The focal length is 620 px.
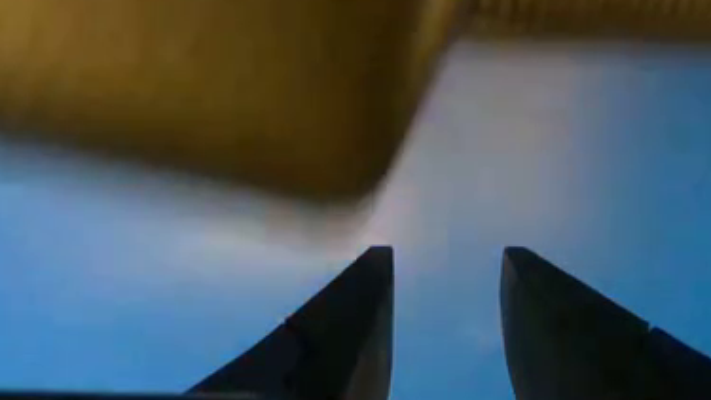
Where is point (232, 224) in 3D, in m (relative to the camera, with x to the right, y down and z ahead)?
(-0.030, 0.006, 0.156)

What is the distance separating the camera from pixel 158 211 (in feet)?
0.50

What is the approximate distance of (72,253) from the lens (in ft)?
0.52

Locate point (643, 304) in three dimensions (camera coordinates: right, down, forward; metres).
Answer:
(0.080, 0.029, 0.167)

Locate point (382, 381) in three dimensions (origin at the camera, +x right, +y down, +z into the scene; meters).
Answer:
(0.004, 0.025, 0.085)

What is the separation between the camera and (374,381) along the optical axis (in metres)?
0.08

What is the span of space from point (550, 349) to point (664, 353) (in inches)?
0.66

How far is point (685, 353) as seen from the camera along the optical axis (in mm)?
66

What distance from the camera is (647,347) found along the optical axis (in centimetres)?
6.7

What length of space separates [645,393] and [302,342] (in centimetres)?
3.6

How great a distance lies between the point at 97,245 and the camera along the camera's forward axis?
157 mm

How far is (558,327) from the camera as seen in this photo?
7.7 cm

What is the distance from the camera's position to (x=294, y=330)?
0.07 m

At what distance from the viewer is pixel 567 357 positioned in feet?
0.25
